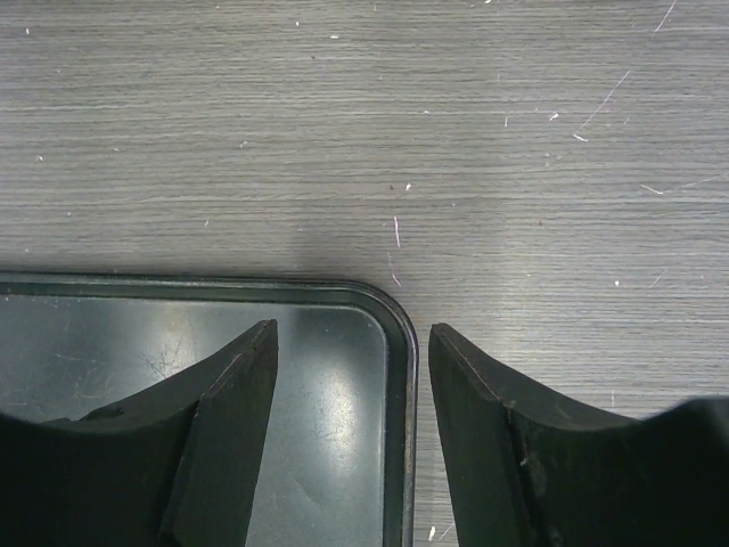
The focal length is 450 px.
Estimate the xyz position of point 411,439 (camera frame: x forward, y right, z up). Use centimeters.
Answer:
(22.9, 2.7, -8.2)

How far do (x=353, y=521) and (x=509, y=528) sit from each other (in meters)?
0.200

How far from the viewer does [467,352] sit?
0.113 metres

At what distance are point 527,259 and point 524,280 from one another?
1.2 cm

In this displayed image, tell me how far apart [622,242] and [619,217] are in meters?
0.014

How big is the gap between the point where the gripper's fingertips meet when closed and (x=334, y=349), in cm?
10.0

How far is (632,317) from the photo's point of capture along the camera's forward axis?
0.791ft

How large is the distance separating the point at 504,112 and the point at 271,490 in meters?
0.245

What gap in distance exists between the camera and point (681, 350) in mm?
241

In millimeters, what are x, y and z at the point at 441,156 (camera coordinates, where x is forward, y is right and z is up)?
(242, 45, 66)

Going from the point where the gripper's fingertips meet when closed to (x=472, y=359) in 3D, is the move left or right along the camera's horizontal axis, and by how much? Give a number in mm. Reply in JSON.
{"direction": "right", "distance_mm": 30}

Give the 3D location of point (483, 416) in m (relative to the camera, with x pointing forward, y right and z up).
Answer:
(0.086, 0.024, -0.027)

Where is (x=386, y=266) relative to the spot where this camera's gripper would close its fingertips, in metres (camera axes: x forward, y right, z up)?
(0.096, 0.018, 0.025)

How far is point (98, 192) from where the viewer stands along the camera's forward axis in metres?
0.250

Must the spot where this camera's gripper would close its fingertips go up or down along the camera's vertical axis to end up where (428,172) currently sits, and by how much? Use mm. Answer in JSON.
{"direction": "up", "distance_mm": 75}

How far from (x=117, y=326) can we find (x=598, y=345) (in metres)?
0.267

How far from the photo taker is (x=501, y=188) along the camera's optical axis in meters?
0.241

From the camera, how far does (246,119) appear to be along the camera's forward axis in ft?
0.805

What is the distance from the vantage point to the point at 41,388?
0.836ft

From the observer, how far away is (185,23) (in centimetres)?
24.5

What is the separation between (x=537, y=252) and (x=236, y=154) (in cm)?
17.3

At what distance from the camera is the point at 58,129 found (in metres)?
0.250
